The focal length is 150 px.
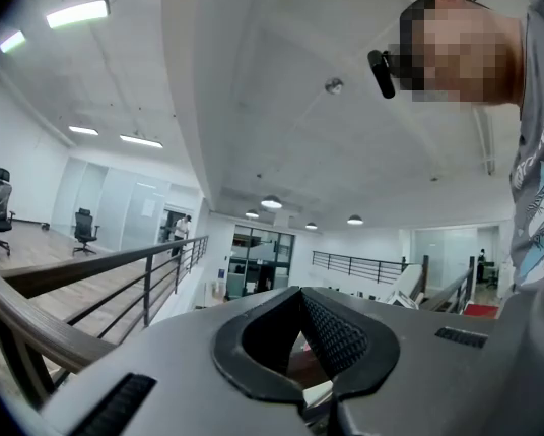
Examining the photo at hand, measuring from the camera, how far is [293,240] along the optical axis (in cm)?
920.7

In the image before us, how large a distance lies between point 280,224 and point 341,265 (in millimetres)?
3596

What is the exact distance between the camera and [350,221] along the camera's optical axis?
4.818 m

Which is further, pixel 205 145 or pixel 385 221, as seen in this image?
pixel 385 221

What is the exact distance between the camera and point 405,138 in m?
1.780

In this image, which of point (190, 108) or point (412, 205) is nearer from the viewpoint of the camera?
point (190, 108)

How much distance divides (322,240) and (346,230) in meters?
2.249

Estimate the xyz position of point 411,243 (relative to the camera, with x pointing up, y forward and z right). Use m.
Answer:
(-1.099, 4.603, 5.535)

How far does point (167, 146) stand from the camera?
420.5cm

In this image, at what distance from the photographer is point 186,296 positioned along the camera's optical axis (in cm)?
233.7

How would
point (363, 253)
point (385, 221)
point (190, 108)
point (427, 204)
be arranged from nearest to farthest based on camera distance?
point (190, 108)
point (427, 204)
point (385, 221)
point (363, 253)

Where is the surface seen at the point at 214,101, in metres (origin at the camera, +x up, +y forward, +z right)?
(1.261, 1.424, -0.675)

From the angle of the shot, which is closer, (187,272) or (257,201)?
(187,272)

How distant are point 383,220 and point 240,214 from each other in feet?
21.170

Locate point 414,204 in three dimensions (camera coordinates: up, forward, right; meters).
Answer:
(0.378, 3.428, 4.273)

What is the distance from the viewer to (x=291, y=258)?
351.18 inches

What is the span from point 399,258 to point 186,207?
896.1cm

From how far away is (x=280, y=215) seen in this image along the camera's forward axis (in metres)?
6.819

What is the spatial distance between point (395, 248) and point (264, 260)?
6534 mm

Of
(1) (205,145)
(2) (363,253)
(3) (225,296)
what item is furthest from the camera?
(3) (225,296)

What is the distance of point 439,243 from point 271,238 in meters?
8.127

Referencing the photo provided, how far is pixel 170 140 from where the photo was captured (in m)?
4.077

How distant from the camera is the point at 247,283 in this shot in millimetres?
8115
